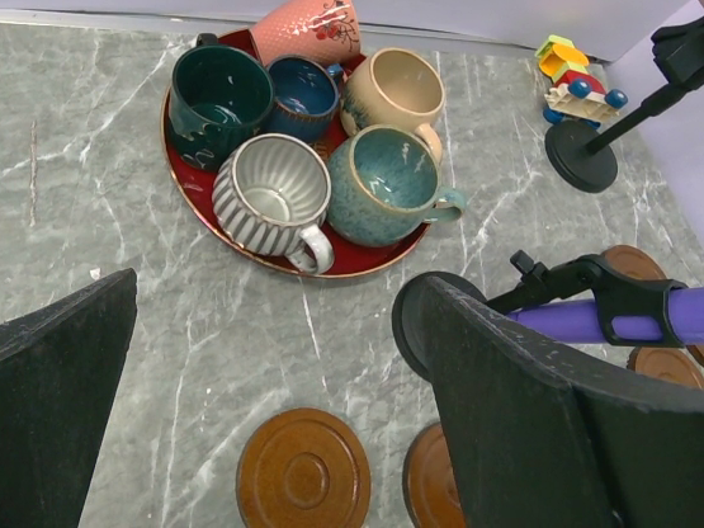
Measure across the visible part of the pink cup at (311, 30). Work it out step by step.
Actual span: about 10.2 cm
Endpoints: (259, 52), (354, 14)
Span in the image = sqrt((354 - 259)^2 + (52 - 14)^2) = 102 px
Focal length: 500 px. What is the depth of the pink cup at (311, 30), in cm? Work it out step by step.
Depth = focal length * actual span / span in the image = 500 * 10.2 / 102 = 50.0 cm
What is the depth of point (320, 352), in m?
0.445
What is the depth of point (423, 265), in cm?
52.0
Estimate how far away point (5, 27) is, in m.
0.483
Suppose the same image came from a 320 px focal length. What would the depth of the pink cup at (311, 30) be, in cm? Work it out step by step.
Depth = focal length * actual span / span in the image = 320 * 10.2 / 102 = 32.0 cm
